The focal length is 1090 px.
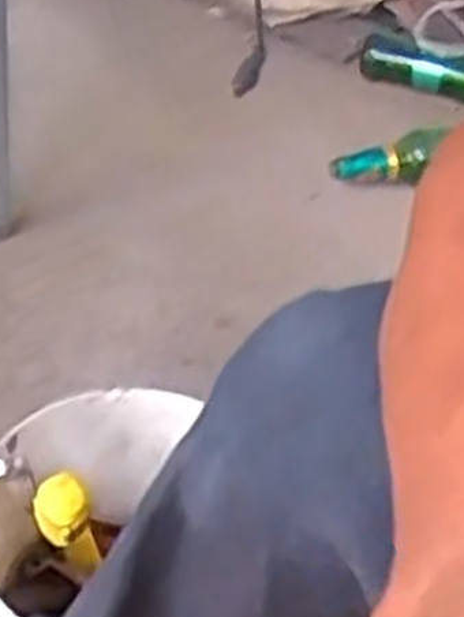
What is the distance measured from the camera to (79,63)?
1431 mm

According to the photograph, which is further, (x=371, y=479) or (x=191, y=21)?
(x=191, y=21)

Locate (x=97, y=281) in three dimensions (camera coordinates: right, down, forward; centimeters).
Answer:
(-13.8, -2.8, 112.3)

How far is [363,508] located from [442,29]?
116.1cm

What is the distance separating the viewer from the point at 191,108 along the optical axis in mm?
1391

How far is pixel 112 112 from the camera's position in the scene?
1357 millimetres

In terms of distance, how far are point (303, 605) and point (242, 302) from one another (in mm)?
727

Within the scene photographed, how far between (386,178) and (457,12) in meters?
0.285

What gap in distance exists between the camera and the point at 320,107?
1409 millimetres

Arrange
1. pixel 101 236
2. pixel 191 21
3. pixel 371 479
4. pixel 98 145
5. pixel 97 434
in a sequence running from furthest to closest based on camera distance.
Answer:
pixel 191 21, pixel 98 145, pixel 101 236, pixel 97 434, pixel 371 479

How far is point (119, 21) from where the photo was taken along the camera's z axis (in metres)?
1.552

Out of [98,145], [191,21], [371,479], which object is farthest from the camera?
[191,21]

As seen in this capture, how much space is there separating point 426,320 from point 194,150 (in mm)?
1099

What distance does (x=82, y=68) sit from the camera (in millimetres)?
1424

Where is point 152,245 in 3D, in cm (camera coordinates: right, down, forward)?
(-8.7, -6.9, 118.2)

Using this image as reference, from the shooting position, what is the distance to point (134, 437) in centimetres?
78.2

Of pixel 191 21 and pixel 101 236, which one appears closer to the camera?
pixel 101 236

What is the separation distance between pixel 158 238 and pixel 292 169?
214mm

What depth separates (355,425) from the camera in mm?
347

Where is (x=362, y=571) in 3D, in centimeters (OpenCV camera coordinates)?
(3.9, 7.9, 34.6)

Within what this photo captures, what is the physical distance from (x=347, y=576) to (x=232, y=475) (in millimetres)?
49

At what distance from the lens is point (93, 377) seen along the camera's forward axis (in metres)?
1.037

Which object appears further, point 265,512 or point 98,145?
point 98,145
